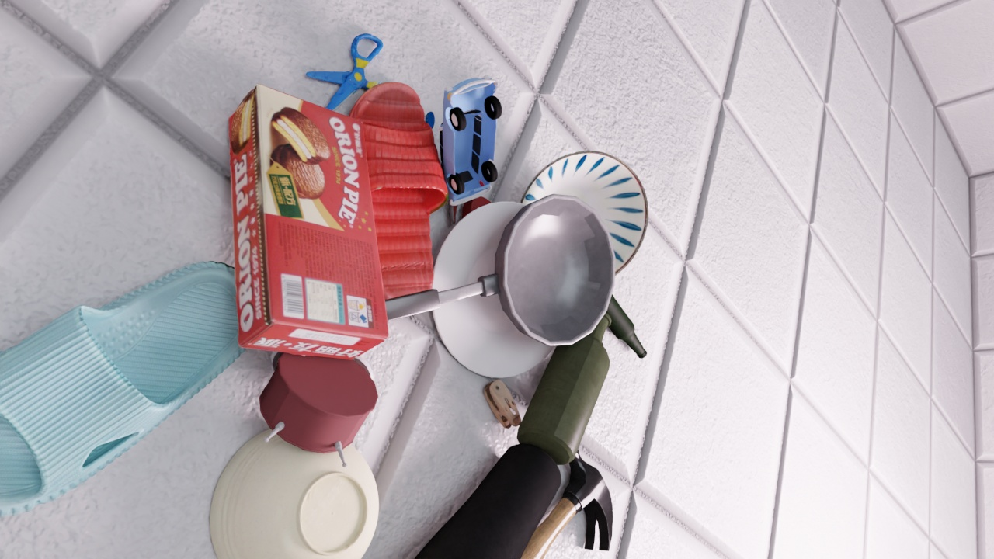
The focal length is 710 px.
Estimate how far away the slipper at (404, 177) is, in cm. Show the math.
Edge pixels: (384, 82), (425, 290)
Physical size across the line of sight ≈ 22.3 cm
Size in pixels = √((425 − 384)² + (290 − 82)²) = 212 px
Depth = focal length × physical size ÷ size in pixels = 710 × 22.3 ÷ 212 = 74.7 cm
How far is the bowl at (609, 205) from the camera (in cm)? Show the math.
Edge pixels: (541, 170), (640, 245)
Physical size across the line of sight ≈ 16.1 cm
Size in pixels = √((640 − 541)² + (245 − 170)²) = 124 px
Depth = focal length × physical size ÷ size in pixels = 710 × 16.1 ÷ 124 = 92.2 cm
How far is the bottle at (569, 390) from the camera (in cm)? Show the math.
Edge pixels: (607, 316), (551, 458)
Physical size across the line of sight ≈ 18.4 cm
Size in pixels = √((607 − 551)² + (458 − 316)²) = 153 px
Depth = focal length × physical size ÷ size in pixels = 710 × 18.4 ÷ 153 = 85.4 cm
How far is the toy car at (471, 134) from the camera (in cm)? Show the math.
Edge pixels: (473, 78), (466, 202)
Physical size across the line of sight ≈ 13.3 cm
Size in pixels = √((473 − 466)² + (202 − 78)²) = 124 px
Depth = focal length × physical size ÷ size in pixels = 710 × 13.3 ÷ 124 = 76.2 cm
